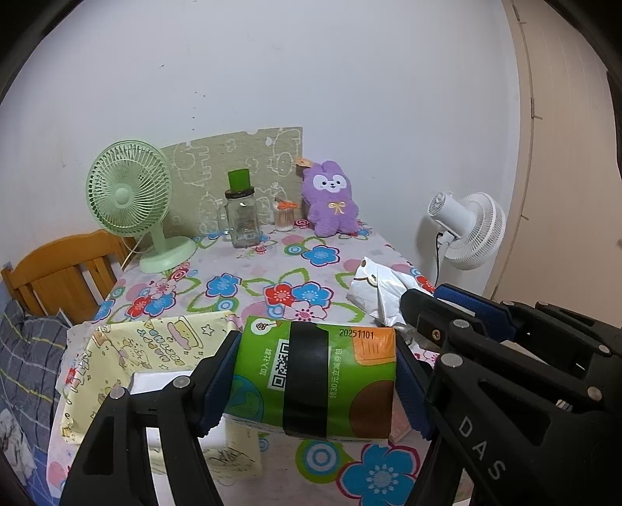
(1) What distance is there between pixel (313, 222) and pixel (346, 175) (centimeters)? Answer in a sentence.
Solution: A string stretched from pixel (313, 222) to pixel (346, 175) would measure 21.1 centimeters.
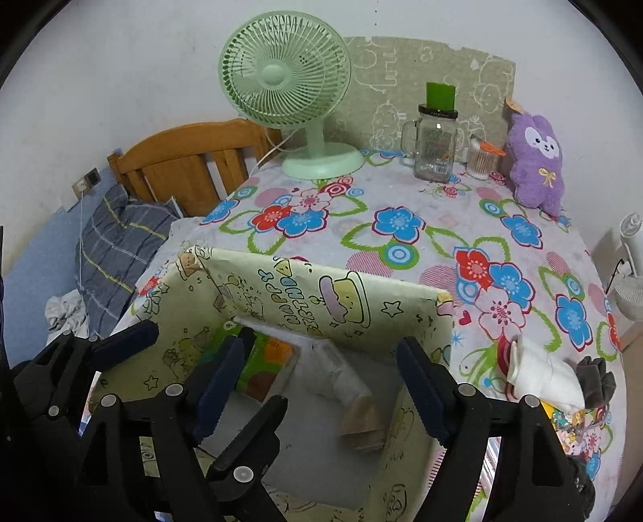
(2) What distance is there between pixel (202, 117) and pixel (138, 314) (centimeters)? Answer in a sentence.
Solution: A string stretched from pixel (202, 117) to pixel (138, 314) would measure 70.1 centimeters.
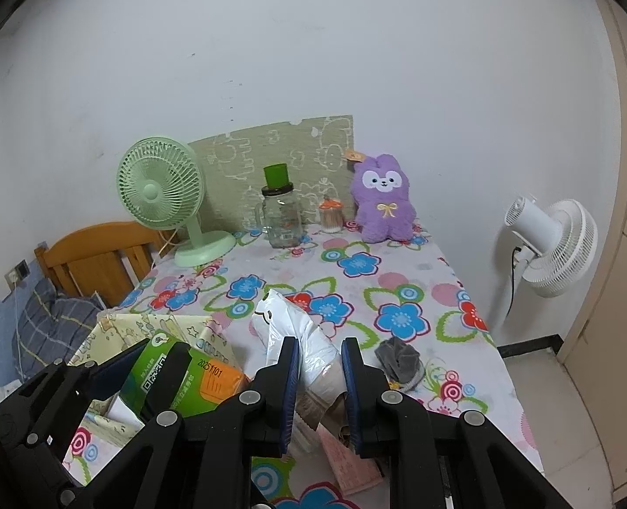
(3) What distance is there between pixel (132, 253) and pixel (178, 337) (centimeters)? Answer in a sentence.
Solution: A string stretched from pixel (132, 253) to pixel (178, 337) would measure 70.3 centimeters.
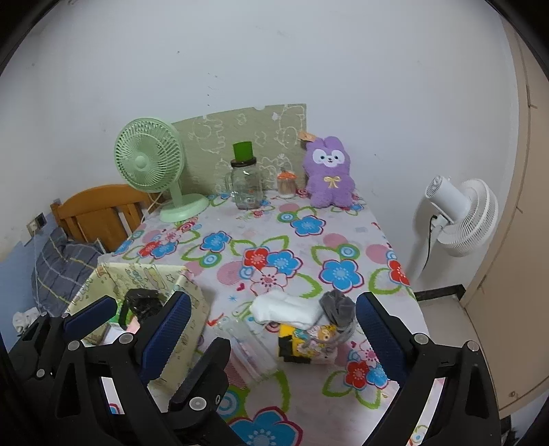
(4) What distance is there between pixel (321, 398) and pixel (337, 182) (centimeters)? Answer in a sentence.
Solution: A string stretched from pixel (321, 398) to pixel (337, 182) would measure 49.7 centimeters.
